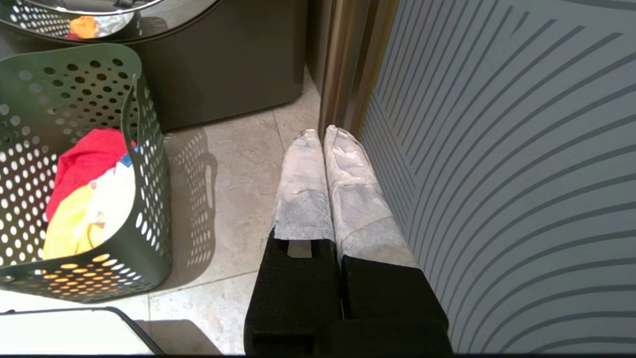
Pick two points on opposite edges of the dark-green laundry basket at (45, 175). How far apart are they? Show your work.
True size ≈ 39.9 cm
Edges: (45, 51), (45, 296)
Apparent size = 296 - 51 = 245 px
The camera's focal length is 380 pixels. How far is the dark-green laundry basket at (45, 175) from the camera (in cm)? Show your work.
Distance = focal length · true size / apparent size = 380 · 39.9 / 245 = 61.9 cm
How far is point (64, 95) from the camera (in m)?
0.703
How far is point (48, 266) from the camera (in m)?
0.463
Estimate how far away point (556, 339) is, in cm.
21.8
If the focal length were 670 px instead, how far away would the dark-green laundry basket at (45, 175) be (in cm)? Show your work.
Distance = focal length · true size / apparent size = 670 · 39.9 / 245 = 109.1 cm
